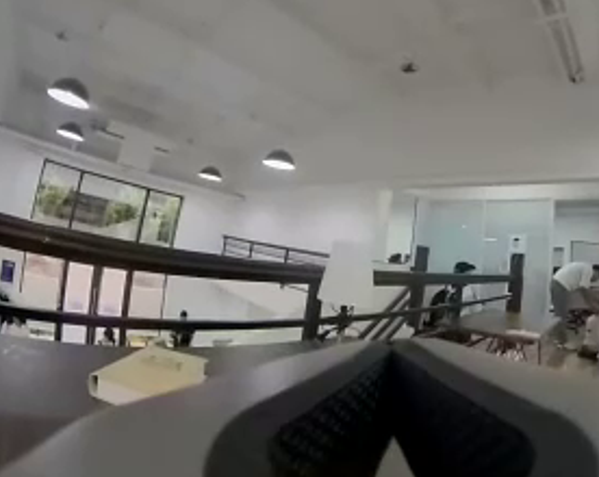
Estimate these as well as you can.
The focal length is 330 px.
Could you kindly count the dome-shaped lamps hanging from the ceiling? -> There are four dome-shaped lamps hanging from the ceiling.
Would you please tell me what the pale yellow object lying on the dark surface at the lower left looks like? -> It looks like a thick, closed book with a pale yellow cover.
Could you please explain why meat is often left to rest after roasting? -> Resting lets the juices settle back through the meat, so less is lost when it is carved.
what is distance of the spot at (313, 308) to the camera
Answer in metres. -> 1.4
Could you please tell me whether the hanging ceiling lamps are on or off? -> Switched on
What's the camera depth reading for the book at (148, 378)? Answer in metres. -> 0.6
Calculate the distance from the spot at (211, 155) to the book at (148, 378). Answer in metres. -> 7.2
